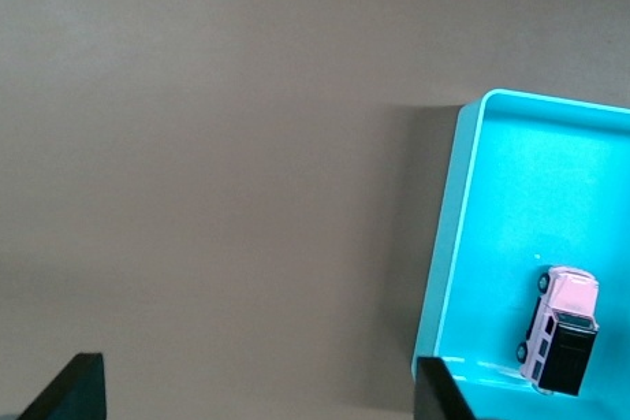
the pink jeep toy at pixel <556, 350>–the turquoise bin at pixel <617, 193> distance ... 7 inches
camera range to the turquoise bin ... 22 inches
estimated depth of the pink jeep toy ... 21 inches
